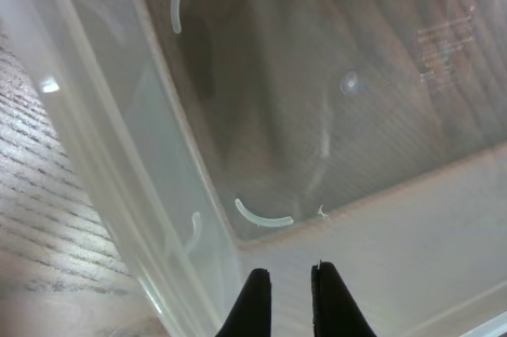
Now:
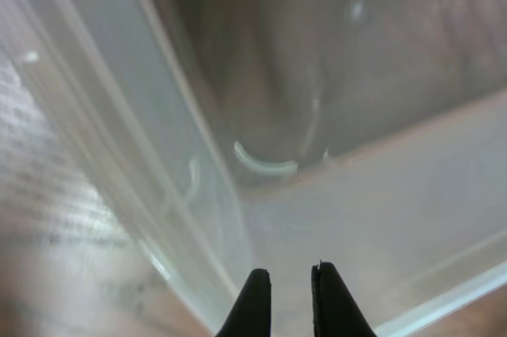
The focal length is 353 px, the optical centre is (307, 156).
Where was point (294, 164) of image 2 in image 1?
[290, 219]
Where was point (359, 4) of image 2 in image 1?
[354, 77]
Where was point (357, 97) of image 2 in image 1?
[350, 157]
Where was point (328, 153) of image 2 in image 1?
[322, 209]
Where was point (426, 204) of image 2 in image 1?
[415, 256]
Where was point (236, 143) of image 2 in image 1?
[236, 199]
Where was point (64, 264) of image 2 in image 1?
[64, 310]
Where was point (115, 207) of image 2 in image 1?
[119, 257]
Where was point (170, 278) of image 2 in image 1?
[165, 325]
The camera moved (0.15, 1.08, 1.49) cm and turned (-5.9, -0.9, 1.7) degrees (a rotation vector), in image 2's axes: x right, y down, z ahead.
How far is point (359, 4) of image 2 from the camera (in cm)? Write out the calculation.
Same point in image 1: (354, 77)
Lens distortion: small
With the camera's turn undone = (354, 77) rotated by (5.9, 0.9, -1.7) degrees = (358, 36)
Parallax in y = 36 - 4 = 32 px
Pixels from centre = 36 - 156 = -120 px
Depth = (focal length × move down - pixels from centre × move ahead) / parallax = (353 × 1.08 - (-120) × 1.49) / 32 = (381.24 - (-178.8)) / 32 = 560.04 / 32 = 17.5 cm
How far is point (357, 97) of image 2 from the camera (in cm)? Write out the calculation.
Same point in image 1: (350, 157)
Lens distortion: small
With the camera's turn undone = (350, 157) rotated by (5.9, 0.9, -1.7) degrees = (355, 119)
Parallax in y = 119 - 97 = 22 px
Pixels from centre = 119 - 156 = -37 px
Depth = (focal length × move down - pixels from centre × move ahead) / parallax = (353 × 1.08 - (-37) × 1.49) / 22 = (381.24 - (-55.13)) / 22 = 436.37 / 22 = 19.8 cm
